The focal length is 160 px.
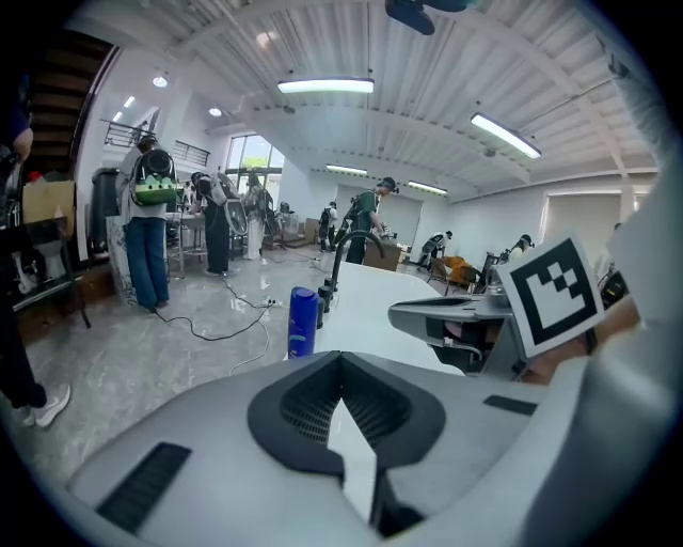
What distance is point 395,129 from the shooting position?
235.8 cm

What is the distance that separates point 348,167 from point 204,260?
415.0cm

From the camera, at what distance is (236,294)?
5.195 ft

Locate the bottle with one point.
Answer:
(302, 319)

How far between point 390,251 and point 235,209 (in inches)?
81.04

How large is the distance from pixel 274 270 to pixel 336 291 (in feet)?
6.74

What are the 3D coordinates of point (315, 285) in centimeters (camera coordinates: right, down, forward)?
(-37.0, 18.1, 224.7)

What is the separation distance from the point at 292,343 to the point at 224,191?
7.141ft

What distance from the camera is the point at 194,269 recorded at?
1.89 metres

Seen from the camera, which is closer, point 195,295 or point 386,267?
point 195,295

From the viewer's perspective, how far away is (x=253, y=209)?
249.6cm

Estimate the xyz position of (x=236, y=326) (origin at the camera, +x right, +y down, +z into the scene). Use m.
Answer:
(-0.844, 0.429, 1.130)

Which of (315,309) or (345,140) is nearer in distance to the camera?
(315,309)

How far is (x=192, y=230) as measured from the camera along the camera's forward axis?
1.81 metres

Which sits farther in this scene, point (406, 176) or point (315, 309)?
point (406, 176)

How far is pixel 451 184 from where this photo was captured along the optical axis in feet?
12.62

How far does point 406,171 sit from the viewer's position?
4.00m

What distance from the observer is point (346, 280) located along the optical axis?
973mm
